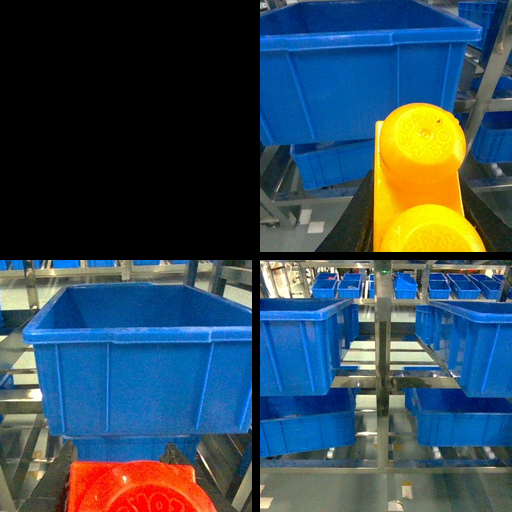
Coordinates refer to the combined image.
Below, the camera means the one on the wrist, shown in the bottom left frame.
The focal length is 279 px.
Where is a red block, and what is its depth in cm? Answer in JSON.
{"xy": [143, 506], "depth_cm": 6.0}
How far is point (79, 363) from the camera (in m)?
0.376
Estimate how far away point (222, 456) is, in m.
0.980
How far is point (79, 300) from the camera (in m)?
0.765
